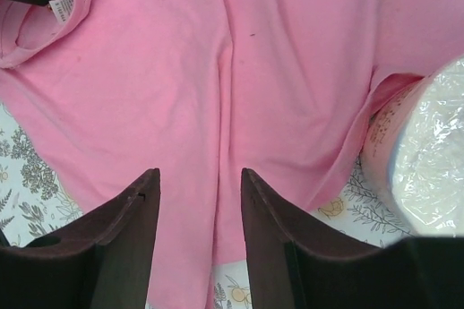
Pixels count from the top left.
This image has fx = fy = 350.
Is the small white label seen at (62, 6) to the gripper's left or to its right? left
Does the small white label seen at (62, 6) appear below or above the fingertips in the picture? above
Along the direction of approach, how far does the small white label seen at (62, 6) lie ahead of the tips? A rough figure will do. around 20 cm
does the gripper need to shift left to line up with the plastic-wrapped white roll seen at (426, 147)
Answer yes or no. no
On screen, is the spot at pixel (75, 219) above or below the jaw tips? below
